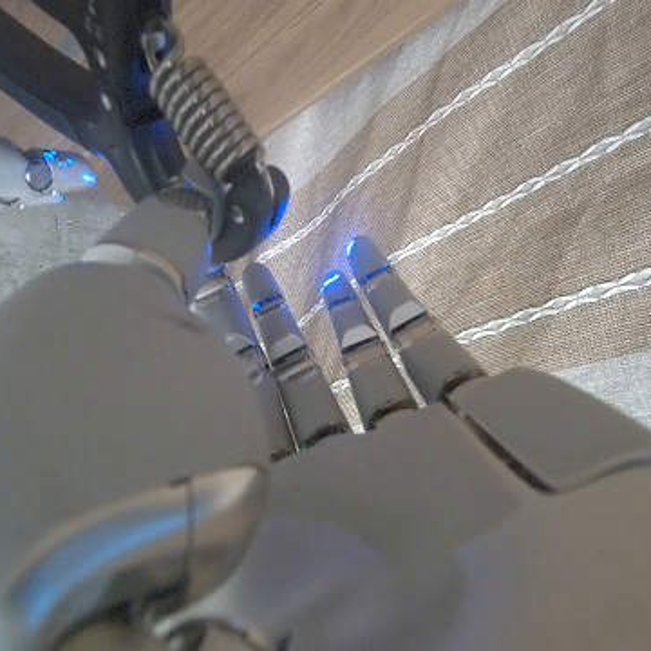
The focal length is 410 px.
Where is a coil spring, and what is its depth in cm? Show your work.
Pixel: (187, 89)
Edge pixels: (168, 119), (221, 84)
Size in the image = √((221 - 168)² + (119 - 84)²) = 64 px
True size ≈ 1.5 cm
Distance from the camera = focal length × true size / size in the image = 410 × 1.5 / 64 = 9.6 cm
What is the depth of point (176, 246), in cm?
8.6
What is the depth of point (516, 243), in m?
0.389
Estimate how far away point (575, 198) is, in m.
0.353
